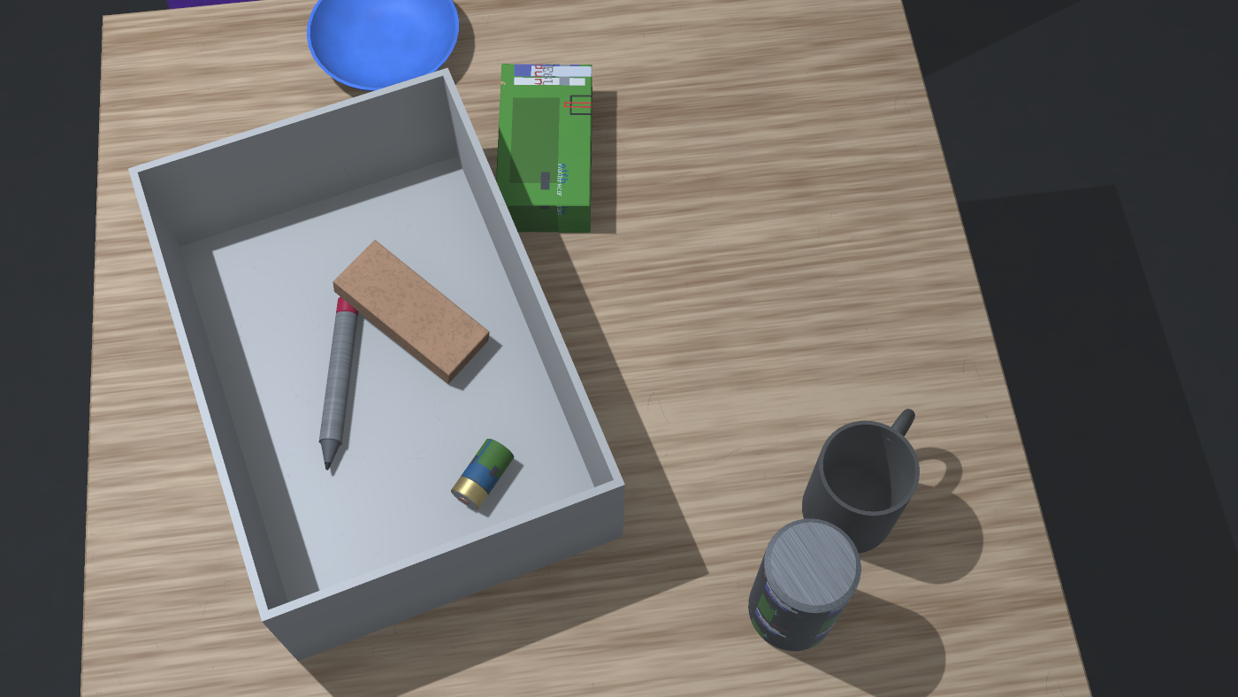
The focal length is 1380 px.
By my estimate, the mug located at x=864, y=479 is 108.5 cm from the camera.
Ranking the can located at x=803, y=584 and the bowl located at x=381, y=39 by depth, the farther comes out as the bowl.
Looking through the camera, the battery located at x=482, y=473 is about 105.8 cm away.
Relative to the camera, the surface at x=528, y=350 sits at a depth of 113.1 cm.
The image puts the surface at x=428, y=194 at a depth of 119.3 cm.
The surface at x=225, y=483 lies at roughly 95.6 cm from the camera.
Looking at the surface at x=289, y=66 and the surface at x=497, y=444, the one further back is the surface at x=289, y=66.
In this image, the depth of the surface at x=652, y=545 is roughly 106.5 cm.
